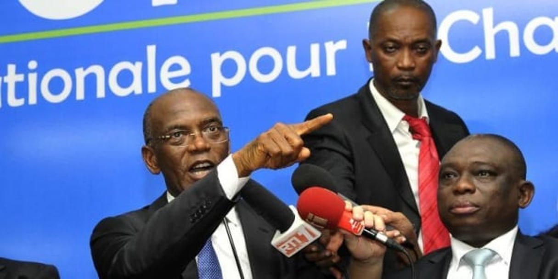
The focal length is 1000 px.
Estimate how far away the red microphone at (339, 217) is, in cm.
235.4
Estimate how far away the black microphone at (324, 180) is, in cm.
253.9
